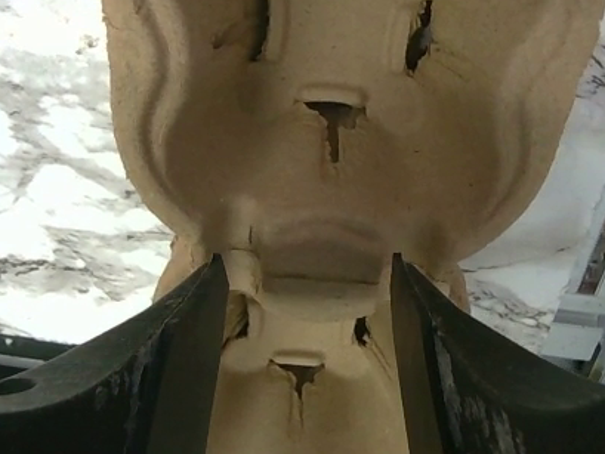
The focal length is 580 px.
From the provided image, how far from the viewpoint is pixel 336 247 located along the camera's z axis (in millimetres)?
147

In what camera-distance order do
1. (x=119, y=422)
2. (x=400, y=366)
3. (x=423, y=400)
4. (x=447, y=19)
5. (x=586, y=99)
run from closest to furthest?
(x=119, y=422), (x=423, y=400), (x=400, y=366), (x=447, y=19), (x=586, y=99)

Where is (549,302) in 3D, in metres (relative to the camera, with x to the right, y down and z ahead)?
(0.107, 0.033, 0.248)

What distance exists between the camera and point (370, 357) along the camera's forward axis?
220mm

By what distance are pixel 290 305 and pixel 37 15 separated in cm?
14.2

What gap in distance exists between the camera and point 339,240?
0.479ft

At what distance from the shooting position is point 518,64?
130mm

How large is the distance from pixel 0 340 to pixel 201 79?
0.752ft

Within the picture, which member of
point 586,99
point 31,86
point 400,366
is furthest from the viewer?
point 31,86

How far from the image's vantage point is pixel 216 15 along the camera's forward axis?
0.450 feet

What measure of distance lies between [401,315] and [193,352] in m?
0.044

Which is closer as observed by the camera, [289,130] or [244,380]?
[289,130]

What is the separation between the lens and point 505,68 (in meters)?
0.132

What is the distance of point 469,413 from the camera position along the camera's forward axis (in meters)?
0.066

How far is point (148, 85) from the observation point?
127mm

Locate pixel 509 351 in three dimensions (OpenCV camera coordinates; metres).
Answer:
(0.031, 0.019, 0.086)

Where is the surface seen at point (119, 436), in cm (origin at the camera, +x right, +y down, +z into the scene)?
(-2.3, 2.6, 7.6)

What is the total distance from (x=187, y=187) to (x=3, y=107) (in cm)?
12.6

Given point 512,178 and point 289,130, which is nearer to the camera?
point 512,178

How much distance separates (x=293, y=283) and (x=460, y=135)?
58 mm

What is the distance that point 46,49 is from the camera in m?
0.213

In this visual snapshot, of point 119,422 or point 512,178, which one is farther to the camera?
point 512,178

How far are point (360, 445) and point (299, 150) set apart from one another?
0.118 m
